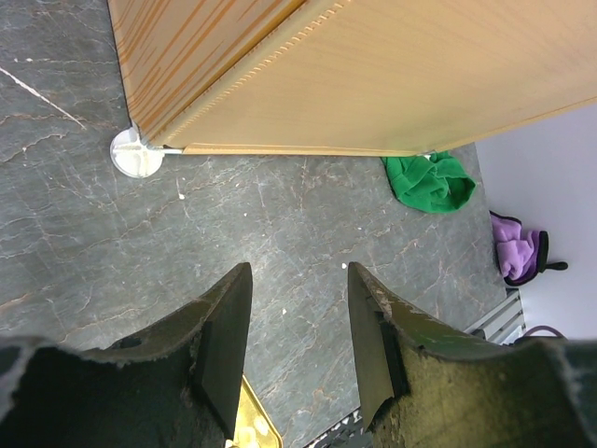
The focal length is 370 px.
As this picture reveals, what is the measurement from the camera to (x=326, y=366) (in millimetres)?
364

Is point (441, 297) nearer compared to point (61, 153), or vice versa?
point (61, 153)

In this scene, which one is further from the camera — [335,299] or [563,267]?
[563,267]

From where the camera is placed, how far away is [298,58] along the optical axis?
0.168 metres

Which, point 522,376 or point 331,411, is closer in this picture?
point 522,376

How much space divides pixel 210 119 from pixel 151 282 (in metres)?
0.125

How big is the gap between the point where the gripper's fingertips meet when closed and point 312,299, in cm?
22.4

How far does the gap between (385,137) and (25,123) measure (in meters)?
0.299

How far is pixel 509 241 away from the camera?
0.703 metres

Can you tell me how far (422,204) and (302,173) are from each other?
0.223 m

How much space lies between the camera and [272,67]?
0.172 meters

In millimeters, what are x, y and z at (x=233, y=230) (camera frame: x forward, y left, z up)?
(316, 61, -6)

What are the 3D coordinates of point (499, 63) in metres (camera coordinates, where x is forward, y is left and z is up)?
(0.222, -0.121, 0.099)

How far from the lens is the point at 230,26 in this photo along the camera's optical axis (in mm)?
162

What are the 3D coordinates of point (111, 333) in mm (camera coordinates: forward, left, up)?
(239, 128, -73)

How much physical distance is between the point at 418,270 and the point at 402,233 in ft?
0.195

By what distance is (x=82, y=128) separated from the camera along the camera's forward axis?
248 mm

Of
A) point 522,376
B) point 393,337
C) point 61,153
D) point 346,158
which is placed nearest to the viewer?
point 522,376

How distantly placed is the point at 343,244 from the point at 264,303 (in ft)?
0.416

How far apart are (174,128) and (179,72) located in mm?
39

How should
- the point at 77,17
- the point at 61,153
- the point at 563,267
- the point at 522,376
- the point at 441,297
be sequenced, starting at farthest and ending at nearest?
1. the point at 563,267
2. the point at 441,297
3. the point at 77,17
4. the point at 61,153
5. the point at 522,376

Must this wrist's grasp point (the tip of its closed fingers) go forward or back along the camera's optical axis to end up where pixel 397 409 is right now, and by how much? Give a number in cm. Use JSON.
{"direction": "back", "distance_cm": 7.7}

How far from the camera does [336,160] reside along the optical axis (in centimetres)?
42.8

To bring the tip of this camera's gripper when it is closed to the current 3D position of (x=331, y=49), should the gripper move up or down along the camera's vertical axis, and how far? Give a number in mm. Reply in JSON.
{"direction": "up", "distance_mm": 99}

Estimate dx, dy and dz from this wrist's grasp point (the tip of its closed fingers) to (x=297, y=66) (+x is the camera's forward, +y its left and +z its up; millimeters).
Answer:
(27, 1, 95)

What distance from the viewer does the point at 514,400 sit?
0.039 m

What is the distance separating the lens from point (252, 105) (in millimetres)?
217
